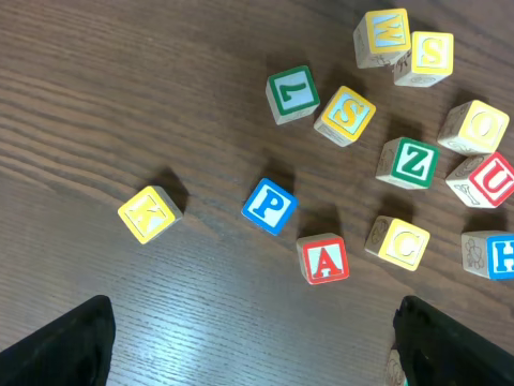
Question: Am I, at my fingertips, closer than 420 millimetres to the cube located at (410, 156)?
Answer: yes

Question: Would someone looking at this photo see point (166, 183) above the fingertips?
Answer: yes

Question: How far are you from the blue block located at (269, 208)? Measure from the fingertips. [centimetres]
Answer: 14.9 centimetres

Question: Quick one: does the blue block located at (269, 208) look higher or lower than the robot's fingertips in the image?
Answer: higher

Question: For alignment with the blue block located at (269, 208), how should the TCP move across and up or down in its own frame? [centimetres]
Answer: 1.2 centimetres right / 4.4 centimetres down

